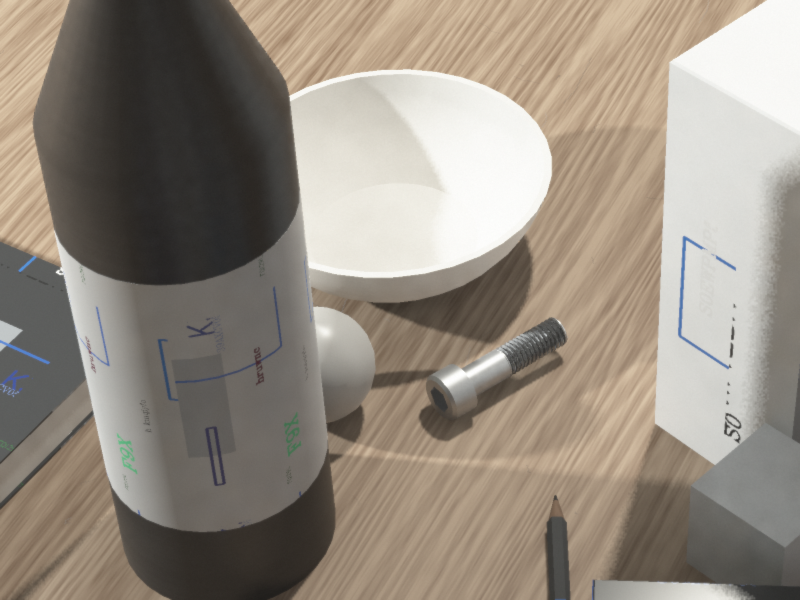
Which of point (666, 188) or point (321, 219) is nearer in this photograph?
point (666, 188)

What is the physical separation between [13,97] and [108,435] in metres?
0.299

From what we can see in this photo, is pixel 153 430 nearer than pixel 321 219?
Yes

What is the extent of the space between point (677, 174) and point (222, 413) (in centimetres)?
16.7

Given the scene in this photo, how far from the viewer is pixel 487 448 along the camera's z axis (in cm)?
77.4

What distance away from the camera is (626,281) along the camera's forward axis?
2.740 feet

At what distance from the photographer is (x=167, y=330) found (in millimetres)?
636

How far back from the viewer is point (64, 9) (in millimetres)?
992

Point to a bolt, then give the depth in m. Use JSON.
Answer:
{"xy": [491, 369], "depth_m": 0.784}

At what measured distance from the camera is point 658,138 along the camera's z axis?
0.899m

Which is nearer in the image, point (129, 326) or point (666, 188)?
point (129, 326)

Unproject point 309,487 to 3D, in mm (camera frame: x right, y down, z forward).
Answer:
(-30, 63, 711)

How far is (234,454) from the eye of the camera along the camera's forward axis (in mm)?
676

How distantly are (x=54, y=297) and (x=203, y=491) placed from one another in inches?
6.33

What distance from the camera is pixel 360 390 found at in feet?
2.521

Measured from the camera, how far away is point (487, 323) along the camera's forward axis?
82.2cm

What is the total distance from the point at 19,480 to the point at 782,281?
0.936ft

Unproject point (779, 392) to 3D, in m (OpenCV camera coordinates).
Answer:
(0.127, 0.031, 0.709)
